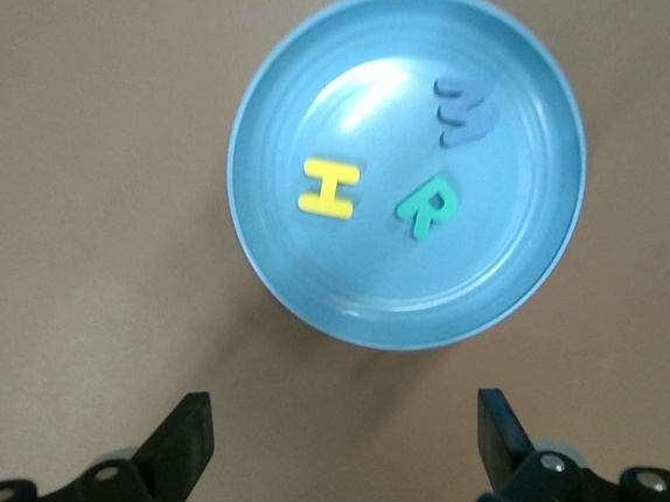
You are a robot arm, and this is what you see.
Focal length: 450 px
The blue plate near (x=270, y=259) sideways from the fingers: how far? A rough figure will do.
5 centimeters left

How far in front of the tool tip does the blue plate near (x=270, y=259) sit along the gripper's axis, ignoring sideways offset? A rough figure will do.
roughly 10 centimeters

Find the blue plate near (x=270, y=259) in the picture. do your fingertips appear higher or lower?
lower

